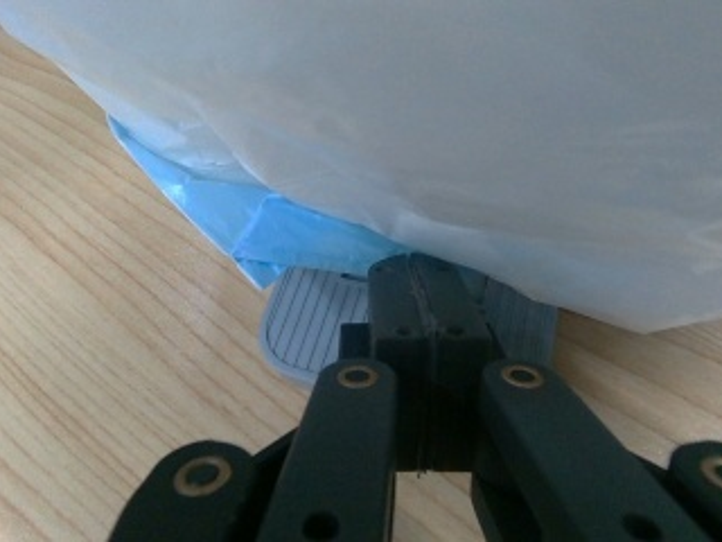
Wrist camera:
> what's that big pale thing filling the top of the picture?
it's a white plastic bag, hanging down in loose folds.
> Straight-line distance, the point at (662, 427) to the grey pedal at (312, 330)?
about 3.1 inches
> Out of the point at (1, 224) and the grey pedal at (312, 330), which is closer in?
the grey pedal at (312, 330)
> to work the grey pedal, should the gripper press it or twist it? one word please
press
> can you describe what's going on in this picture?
a black gripper with its jaws closed is reaching over a ridged grey pedal on a light wood-grain surface. a white plastic bag hangs over the top of the view, with a shiny blue piece of plastic showing at its lower left edge.
